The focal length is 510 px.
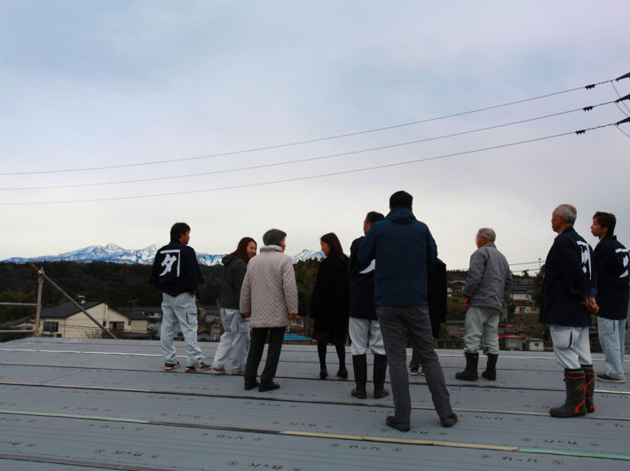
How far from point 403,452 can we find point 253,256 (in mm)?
3437

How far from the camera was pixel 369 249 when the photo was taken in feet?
15.2

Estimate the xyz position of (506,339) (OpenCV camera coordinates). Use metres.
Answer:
(19.00, 10.33, 50.93)

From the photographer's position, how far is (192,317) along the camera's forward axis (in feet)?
23.1

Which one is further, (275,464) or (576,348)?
(576,348)

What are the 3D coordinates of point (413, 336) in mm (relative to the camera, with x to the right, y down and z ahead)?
(851, 872, 4404)

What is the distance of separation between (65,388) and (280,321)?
8.79 feet

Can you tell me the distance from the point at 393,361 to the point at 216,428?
1611 mm

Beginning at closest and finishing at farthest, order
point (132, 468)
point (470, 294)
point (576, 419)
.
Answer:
point (132, 468) < point (576, 419) < point (470, 294)

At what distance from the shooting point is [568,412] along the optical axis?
4540 mm

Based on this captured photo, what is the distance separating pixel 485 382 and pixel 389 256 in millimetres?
2720

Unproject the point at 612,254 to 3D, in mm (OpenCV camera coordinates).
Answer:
(3716, 235, 6412)

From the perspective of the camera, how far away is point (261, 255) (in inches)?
239

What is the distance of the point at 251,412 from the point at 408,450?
172cm

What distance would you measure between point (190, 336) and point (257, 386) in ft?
4.72

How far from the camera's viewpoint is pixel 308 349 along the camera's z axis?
9724mm

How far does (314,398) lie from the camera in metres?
5.41

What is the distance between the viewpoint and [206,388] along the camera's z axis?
601 centimetres

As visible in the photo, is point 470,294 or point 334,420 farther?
point 470,294

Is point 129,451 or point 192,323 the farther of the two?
point 192,323

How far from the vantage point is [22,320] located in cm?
7477

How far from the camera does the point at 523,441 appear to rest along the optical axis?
12.9 feet

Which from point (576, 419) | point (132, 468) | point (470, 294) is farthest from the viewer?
point (470, 294)
